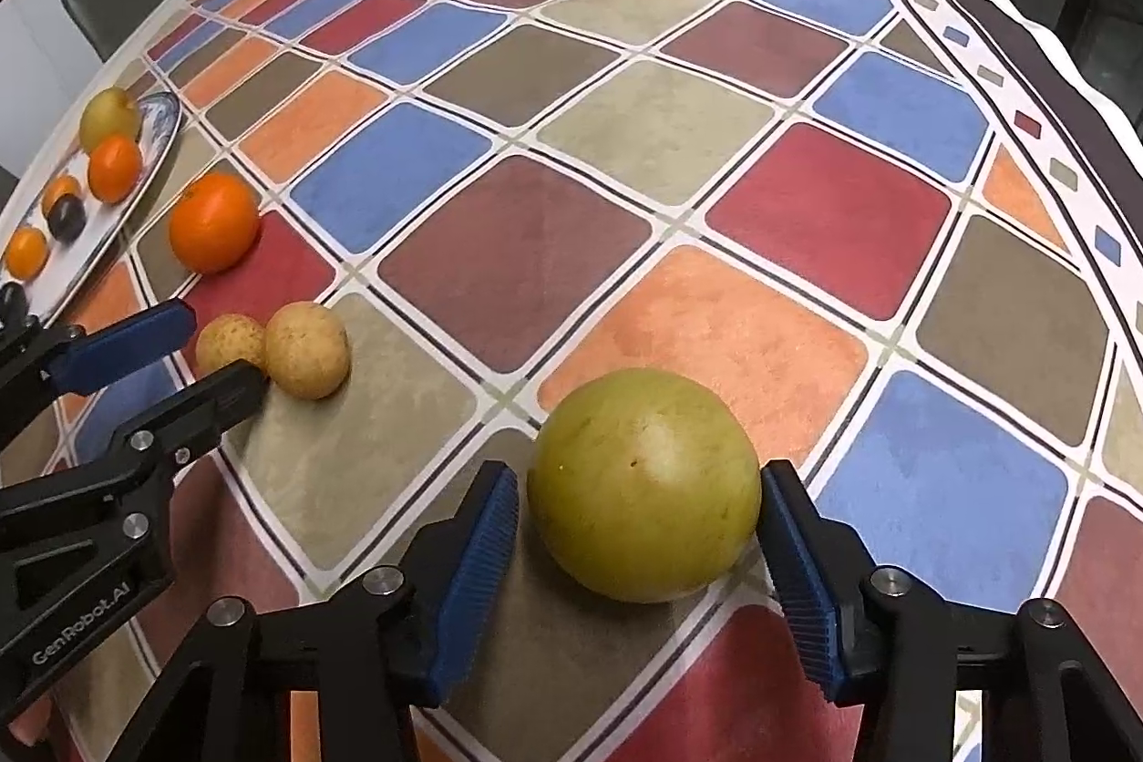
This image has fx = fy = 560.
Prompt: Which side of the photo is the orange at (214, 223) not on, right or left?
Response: Right

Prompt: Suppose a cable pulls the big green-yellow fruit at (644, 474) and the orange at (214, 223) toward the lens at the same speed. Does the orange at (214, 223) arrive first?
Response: No

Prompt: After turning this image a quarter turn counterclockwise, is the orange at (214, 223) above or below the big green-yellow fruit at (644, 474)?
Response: Below

